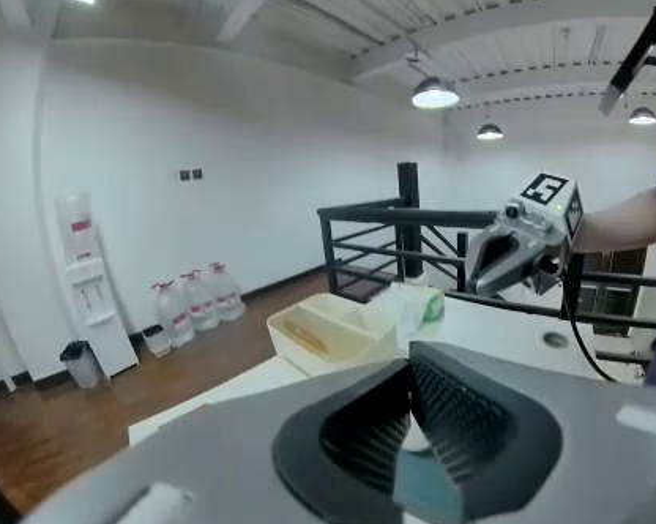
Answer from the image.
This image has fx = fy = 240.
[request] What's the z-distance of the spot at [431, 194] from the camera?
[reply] Approx. 4.16 metres
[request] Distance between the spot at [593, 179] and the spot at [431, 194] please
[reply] Approx. 3.05 metres
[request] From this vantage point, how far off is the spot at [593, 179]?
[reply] Approx. 2.19 metres
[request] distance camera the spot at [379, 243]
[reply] Approx. 3.22 metres
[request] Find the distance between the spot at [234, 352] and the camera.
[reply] Approx. 1.83 metres
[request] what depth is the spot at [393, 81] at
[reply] Approx. 2.95 metres
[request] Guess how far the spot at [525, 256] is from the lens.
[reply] Approx. 0.21 metres
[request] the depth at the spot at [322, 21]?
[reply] Approx. 1.82 metres
